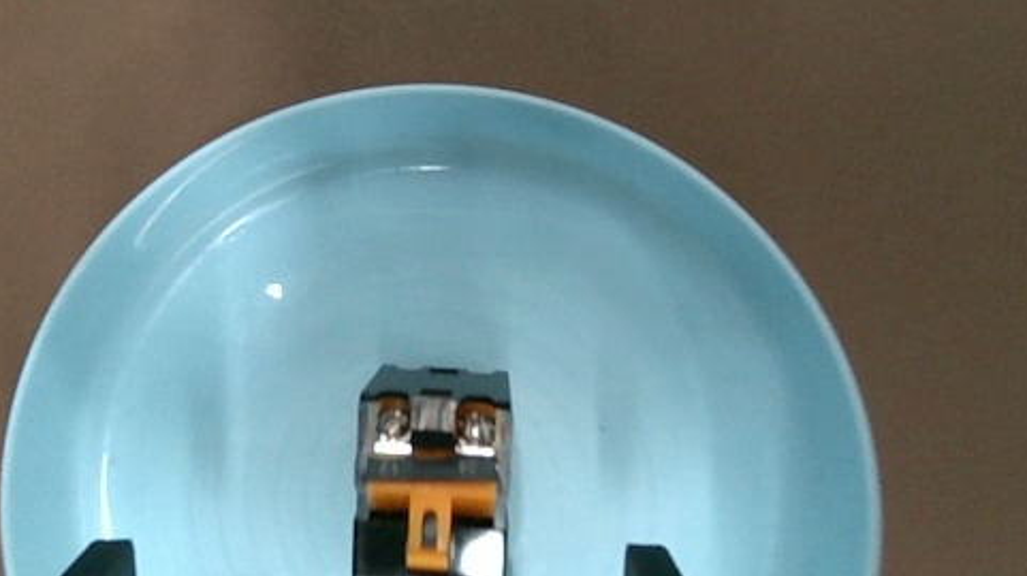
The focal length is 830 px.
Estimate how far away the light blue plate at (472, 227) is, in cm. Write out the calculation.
Actual size ≈ 18.1 cm
Edges: (9, 433), (867, 433)
Size in the image = 867 − 9 = 858 px
Depth = focal length × actual size / size in the image = 830 × 18.1 / 858 = 17.5 cm
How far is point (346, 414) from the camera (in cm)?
19.0
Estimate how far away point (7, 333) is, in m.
0.20
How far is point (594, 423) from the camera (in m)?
0.19
